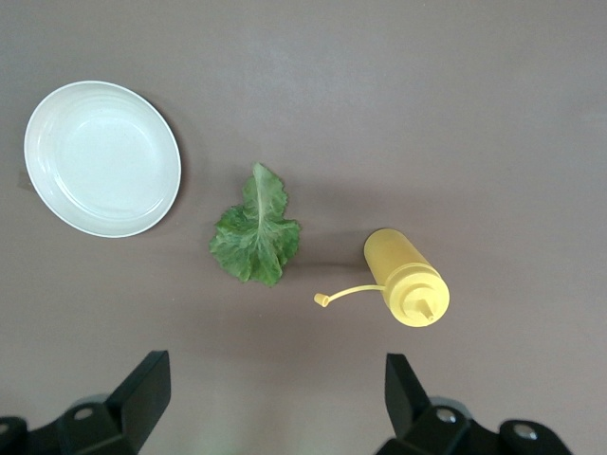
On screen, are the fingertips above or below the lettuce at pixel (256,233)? Below.
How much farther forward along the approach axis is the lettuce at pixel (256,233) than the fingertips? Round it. Roughly 0.34 meters.
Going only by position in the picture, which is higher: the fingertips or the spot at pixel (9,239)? The spot at pixel (9,239).
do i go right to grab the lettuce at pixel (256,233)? no
